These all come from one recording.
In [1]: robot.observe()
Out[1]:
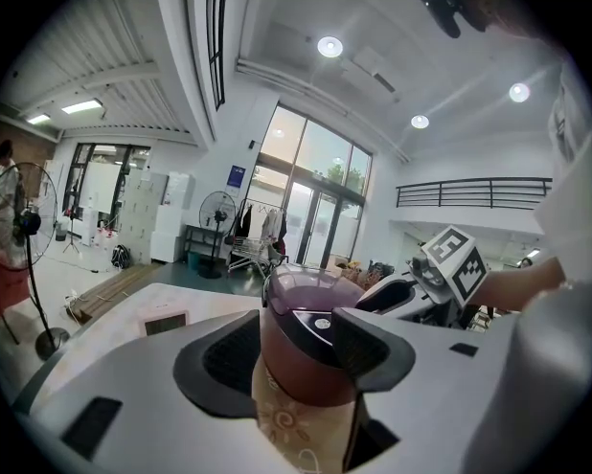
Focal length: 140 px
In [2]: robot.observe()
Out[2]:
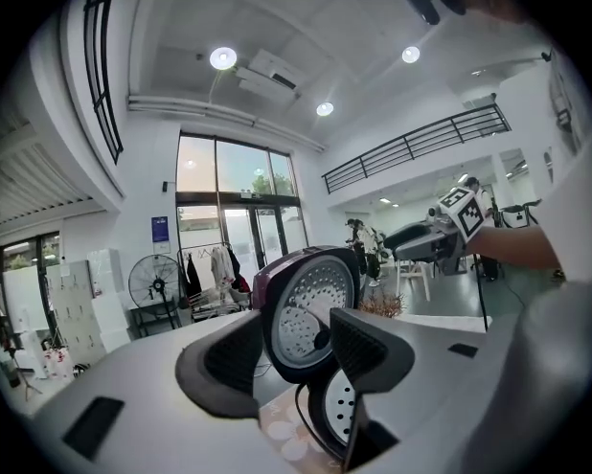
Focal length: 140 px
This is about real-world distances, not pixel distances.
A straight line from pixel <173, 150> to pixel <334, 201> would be 5.07 m long.
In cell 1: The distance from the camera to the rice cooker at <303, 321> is 0.19 m.
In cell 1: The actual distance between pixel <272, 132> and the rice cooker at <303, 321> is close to 4.20 m.
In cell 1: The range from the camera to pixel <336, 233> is 4.26 m.
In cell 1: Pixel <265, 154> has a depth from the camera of 3.21 m.
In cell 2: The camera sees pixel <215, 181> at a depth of 3.07 m.
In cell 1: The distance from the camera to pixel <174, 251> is 2.20 m.
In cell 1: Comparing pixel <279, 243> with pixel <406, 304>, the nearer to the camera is pixel <406, 304>.
